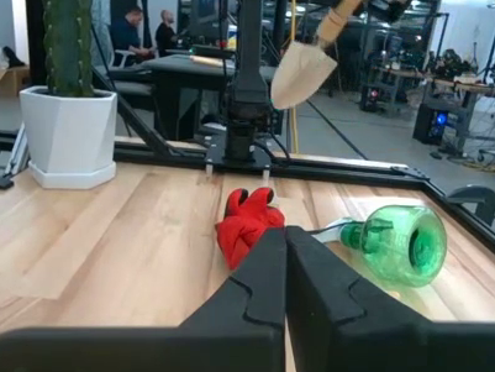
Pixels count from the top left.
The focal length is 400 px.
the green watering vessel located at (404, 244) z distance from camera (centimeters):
41.7
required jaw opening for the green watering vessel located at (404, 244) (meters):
0.119
